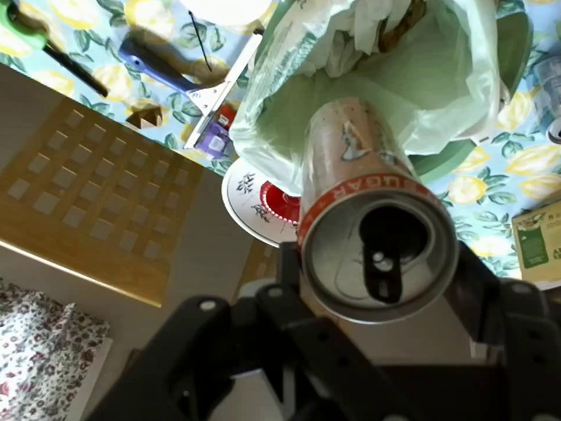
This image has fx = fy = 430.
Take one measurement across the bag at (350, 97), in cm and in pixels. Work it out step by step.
Actual size ≈ 24.7 cm
Endpoints: (245, 97), (498, 97)
Size in the image = 498 - 245 = 253 px
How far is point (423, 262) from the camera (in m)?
0.15
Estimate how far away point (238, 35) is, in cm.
63.2
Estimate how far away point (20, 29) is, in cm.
66.8
